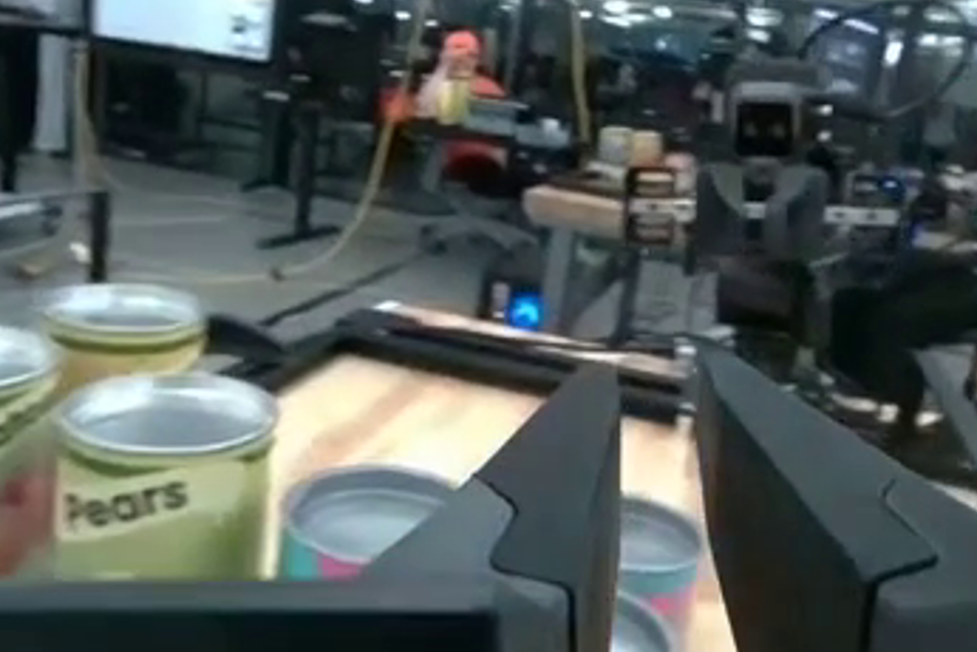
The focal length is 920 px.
If the gripper moves 30cm in the direction it points, is it still short of the short can at (355, 508), or not?
=> nope
In end-effector terms, how much left/right and up/down until the tool tip points at the short can at (355, 508)? Measure in cm. No need to be exact.
=> 8 left / 13 down
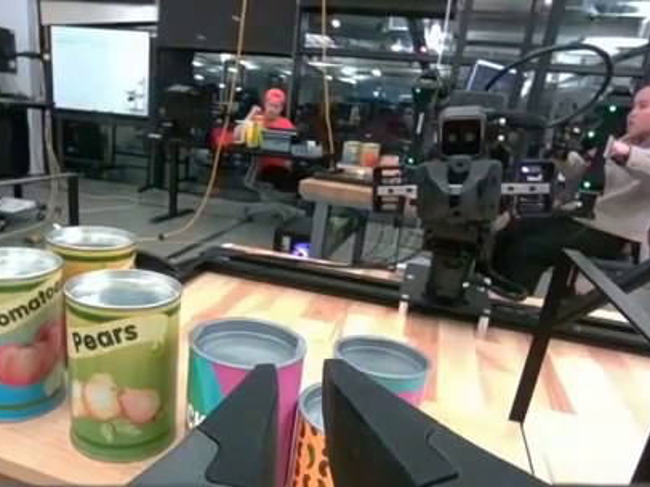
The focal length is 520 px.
If the gripper moves 10cm in the direction it points, is it still short of the pink-labelled can at (232, 343), or not?
=> yep
